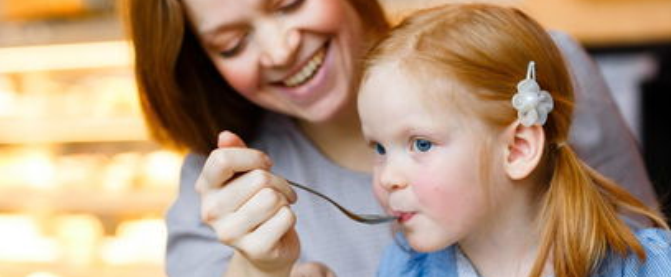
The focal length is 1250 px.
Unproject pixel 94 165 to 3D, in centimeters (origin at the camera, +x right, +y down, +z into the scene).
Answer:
(-98, 11, 506)

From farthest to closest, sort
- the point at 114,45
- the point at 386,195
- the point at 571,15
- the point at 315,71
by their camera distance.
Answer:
the point at 571,15
the point at 114,45
the point at 315,71
the point at 386,195

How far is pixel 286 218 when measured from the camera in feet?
4.13

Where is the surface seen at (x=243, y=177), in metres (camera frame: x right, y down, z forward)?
(-0.09, 0.04, 1.28)

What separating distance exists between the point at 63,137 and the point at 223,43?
139 inches

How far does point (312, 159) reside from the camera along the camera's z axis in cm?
185

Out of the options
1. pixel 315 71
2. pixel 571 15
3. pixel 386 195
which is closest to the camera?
pixel 386 195

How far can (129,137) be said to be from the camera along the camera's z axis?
4.92m

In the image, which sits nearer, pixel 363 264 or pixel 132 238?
pixel 363 264

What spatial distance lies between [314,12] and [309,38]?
35mm

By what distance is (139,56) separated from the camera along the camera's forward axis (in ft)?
5.77

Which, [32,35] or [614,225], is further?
[32,35]

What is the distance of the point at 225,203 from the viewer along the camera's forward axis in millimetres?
1266

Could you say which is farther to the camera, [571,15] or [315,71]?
[571,15]

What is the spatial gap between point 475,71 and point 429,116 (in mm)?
72

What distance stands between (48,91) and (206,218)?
3914 mm

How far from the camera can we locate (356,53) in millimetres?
1701

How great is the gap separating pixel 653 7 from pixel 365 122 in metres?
4.46

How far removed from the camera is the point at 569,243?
1.34 meters

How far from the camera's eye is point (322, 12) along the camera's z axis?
5.34ft

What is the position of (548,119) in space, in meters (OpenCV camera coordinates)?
(0.24, -0.02, 1.40)

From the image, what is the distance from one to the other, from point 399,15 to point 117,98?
3.36m

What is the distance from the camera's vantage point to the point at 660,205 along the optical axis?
1.75 m
